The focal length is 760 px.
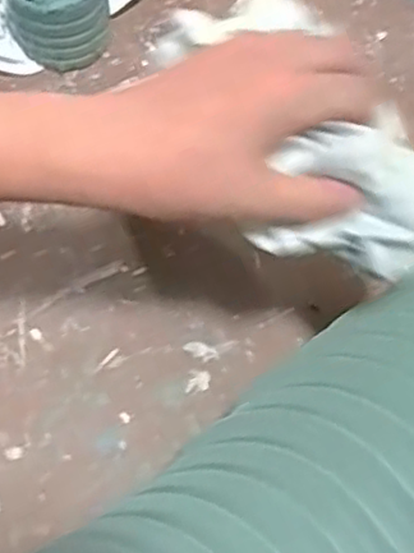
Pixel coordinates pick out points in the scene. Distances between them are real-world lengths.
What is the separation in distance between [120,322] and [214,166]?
18.2 centimetres

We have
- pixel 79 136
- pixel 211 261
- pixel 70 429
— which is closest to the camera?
pixel 79 136

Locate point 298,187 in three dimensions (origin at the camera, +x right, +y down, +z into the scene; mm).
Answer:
(38, -37, 313)

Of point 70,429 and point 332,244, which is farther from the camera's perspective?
point 70,429

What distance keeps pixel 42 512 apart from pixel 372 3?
1.414 feet

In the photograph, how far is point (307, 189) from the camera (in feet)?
1.032

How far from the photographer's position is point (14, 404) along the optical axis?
43.8 centimetres

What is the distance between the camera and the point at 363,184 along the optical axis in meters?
0.317

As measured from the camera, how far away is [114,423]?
432mm

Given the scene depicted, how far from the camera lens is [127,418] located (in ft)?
1.420

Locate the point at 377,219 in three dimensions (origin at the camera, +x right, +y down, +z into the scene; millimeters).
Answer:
(73, -25, 321)

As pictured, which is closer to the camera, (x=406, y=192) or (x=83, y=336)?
(x=406, y=192)

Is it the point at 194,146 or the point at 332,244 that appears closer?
the point at 194,146

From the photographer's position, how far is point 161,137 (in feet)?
0.969

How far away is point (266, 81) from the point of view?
11.85 inches

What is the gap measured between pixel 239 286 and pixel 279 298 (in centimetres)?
2.6

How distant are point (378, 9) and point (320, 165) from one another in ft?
1.027

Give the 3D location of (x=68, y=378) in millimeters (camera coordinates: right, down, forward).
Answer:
(-80, 59, 444)

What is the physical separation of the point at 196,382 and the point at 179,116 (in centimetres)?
19.1

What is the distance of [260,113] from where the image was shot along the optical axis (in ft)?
0.976

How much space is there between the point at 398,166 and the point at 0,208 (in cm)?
27.6

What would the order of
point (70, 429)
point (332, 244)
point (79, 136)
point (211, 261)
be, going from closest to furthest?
1. point (79, 136)
2. point (332, 244)
3. point (70, 429)
4. point (211, 261)

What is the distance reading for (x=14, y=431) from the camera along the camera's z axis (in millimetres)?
432
